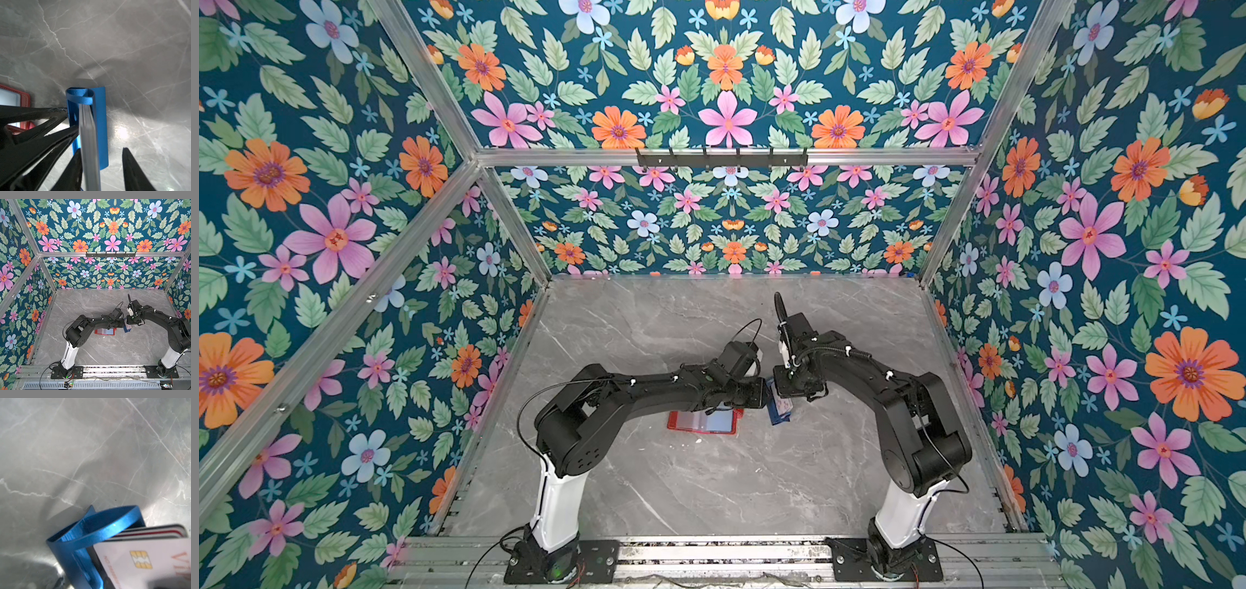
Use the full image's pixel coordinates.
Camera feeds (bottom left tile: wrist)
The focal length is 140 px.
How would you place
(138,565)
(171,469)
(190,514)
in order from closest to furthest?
(138,565)
(171,469)
(190,514)

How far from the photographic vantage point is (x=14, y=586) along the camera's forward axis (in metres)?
0.08

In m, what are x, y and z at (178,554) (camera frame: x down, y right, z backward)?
(0.027, 0.039, -0.067)

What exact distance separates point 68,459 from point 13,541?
61 millimetres

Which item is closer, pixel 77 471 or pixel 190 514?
pixel 77 471

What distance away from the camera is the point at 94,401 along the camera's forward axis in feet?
0.39

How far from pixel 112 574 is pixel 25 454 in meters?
0.09

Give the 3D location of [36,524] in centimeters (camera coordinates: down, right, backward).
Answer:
(1.9, -3.8, -8.6)

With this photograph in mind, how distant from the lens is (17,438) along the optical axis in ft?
0.28

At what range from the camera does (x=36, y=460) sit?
8.9 cm

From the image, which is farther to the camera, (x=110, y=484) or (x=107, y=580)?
(x=110, y=484)

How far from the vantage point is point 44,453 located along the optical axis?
0.303 feet

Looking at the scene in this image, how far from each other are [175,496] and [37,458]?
16.3 cm

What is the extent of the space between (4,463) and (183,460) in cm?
20.3

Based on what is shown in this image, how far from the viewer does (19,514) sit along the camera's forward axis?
81 millimetres

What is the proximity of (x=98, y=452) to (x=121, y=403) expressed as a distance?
53mm

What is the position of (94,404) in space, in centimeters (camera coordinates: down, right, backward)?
(-6.6, -0.1, -11.8)

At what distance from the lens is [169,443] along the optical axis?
0.18 m

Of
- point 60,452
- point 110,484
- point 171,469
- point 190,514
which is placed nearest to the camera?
point 60,452

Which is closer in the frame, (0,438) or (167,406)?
(0,438)

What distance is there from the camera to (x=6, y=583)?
0.244ft

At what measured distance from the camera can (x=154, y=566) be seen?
0.07m
